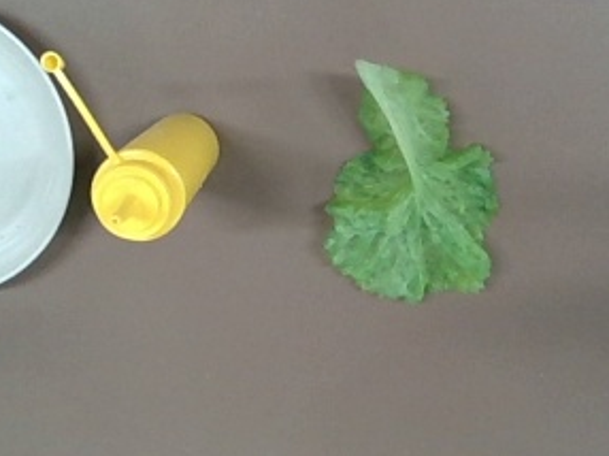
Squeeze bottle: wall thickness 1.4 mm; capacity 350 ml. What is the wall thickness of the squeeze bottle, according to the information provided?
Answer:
The wall thickness of the squeeze bottle is 1.4 mm.
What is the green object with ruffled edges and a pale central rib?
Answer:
It is a lettuce leaf.
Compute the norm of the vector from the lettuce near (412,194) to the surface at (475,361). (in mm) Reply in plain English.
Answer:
135 mm
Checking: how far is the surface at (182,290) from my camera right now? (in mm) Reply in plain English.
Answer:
Roughly 575 mm from the viewpoint.
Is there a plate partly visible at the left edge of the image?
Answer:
Yes, there is.
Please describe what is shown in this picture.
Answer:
The picture shows a yellow squeeze bottle, a green lettuce leaf and part of a pale round plate on a plain brownish-grey surface, viewed from above.
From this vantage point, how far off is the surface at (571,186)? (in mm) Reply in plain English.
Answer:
That's 546 mm.
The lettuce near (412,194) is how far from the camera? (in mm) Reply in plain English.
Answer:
I'd estimate 531 mm.
